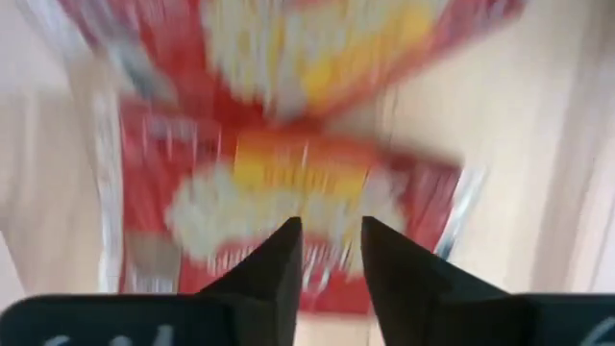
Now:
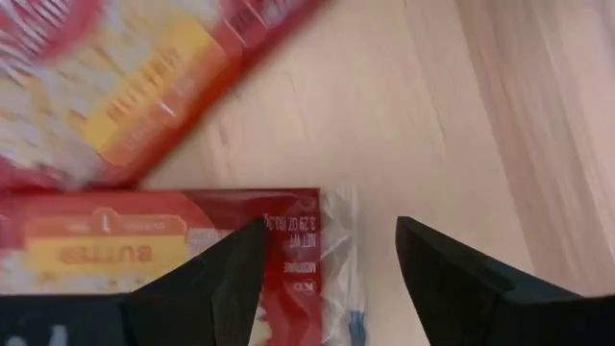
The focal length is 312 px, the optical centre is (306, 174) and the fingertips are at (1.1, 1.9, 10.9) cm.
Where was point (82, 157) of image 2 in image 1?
[290, 99]
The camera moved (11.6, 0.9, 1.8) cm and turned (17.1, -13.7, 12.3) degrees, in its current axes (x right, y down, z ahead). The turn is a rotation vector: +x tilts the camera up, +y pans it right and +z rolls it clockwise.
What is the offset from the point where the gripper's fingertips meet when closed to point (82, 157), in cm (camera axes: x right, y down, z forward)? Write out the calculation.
Same point in image 1: (290, 99)
Lens distortion: small
Without the rotation = (290, 99) rotated by (-17.1, 13.7, -12.3) degrees = (359, 190)
Shift in x = 359 - 82 = 277 px
Pixels from centre = 359 - 306 = 53 px
Depth = (focal length * move right - pixels from centre * move ahead) / shift = (312 * 11.6 - 53 * 1.8) / 277 = (3619.2 - 95.4) / 277 = 3523.8 / 277 = 12.7 cm
Right of the camera = (x - centre x) * depth / focal length = (82 - 306) * 12.7 / 312 = -9.1 cm
Down from the camera = (y - centre y) * depth / focal length = (157 - 174) * 12.7 / 312 = -0.7 cm
From the fingertips = (right, down, depth) - fingertips = (-9.1, -0.7, 12.7) - (1.1, 1.9, 10.9) = (-10.2, -2.6, 1.8) cm
Between the fingers? no
